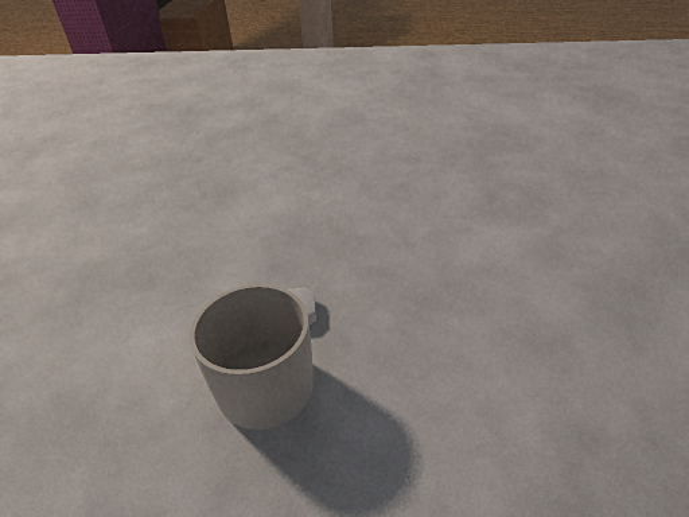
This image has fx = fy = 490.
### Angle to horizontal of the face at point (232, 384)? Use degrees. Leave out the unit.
89

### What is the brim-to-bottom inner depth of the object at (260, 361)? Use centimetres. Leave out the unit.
4.3

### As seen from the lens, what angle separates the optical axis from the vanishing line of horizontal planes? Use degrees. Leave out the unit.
41

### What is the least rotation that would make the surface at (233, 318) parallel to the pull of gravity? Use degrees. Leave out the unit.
2

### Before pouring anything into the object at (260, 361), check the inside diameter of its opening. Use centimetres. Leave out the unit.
5.3

